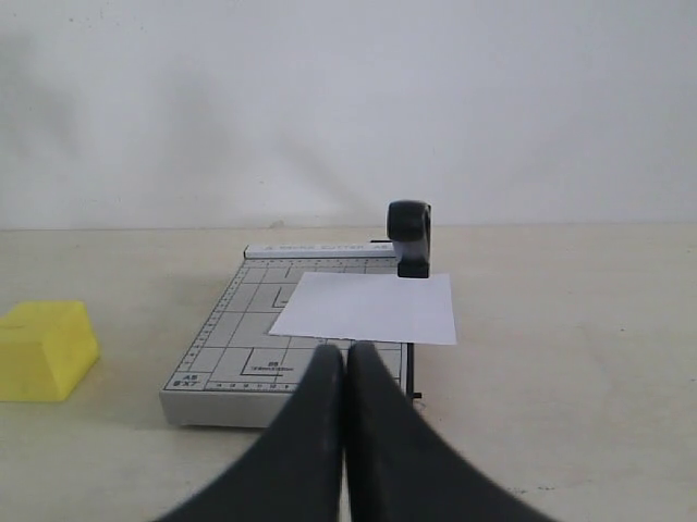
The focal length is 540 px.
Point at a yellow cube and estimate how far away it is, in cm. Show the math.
Pixel: (49, 347)
Edges: (49, 301), (49, 400)
Span in pixels = 400 − 301 = 99 px
Physical span ≈ 8.2 cm
Depth = focal length × physical span / span in pixels = 540 × 8.2 / 99 = 44.7 cm
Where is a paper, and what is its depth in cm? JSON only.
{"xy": [359, 307], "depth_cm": 46.4}
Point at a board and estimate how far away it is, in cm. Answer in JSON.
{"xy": [237, 372], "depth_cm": 39.8}
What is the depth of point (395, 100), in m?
0.629
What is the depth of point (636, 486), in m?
0.330
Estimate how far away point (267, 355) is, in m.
0.414
